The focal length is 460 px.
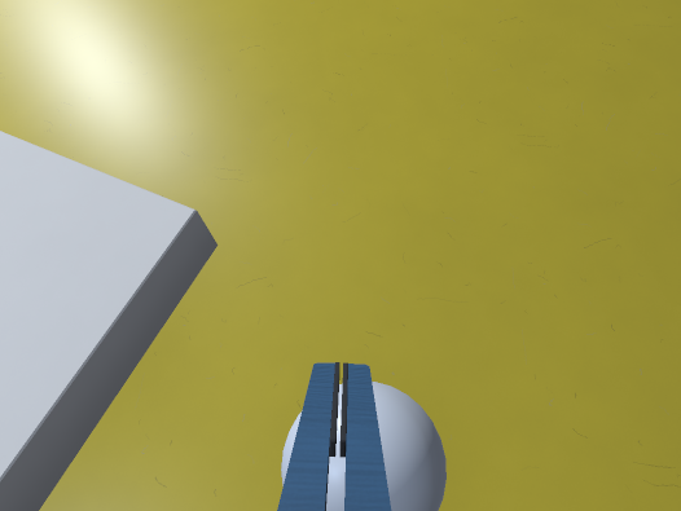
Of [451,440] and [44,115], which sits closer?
[451,440]

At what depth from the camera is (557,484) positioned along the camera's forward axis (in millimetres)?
209

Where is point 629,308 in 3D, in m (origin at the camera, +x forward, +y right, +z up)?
(0.246, 0.157, -0.029)

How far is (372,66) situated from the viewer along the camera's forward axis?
34.5 cm

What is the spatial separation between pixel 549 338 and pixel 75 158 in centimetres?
32.2

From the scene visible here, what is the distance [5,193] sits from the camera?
10.12 inches

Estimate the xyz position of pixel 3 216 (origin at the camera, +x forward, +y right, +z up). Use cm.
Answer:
(25.0, -18.1, 2.1)

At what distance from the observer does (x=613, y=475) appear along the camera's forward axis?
209 millimetres

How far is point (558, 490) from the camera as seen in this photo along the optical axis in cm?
20.7

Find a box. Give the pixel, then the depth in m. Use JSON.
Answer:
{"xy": [38, 327], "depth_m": 0.218}

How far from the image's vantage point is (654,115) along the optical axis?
1.008 feet

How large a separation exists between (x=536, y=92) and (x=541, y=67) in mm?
26

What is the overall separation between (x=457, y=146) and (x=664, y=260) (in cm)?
13.9

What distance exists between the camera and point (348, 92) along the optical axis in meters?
0.334

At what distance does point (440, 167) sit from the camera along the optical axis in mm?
297

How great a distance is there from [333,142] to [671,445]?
252 millimetres
